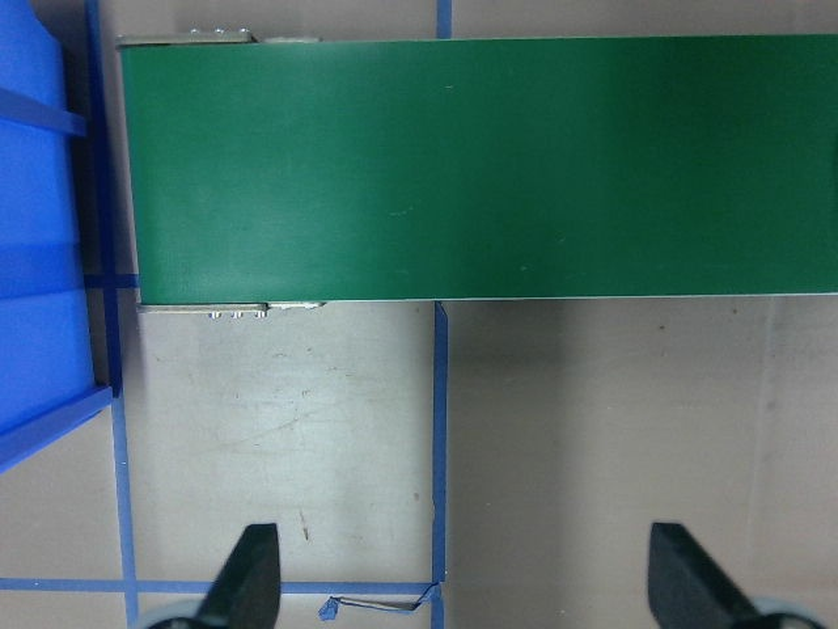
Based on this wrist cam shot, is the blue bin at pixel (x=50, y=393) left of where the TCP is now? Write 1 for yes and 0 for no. 1
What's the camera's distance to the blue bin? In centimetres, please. 38.9 centimeters
